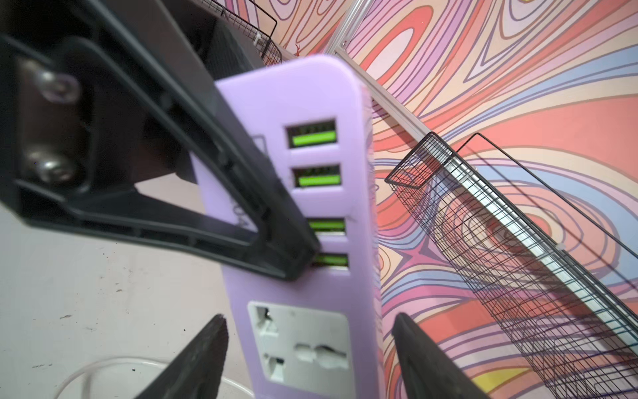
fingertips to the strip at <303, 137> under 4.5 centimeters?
No.
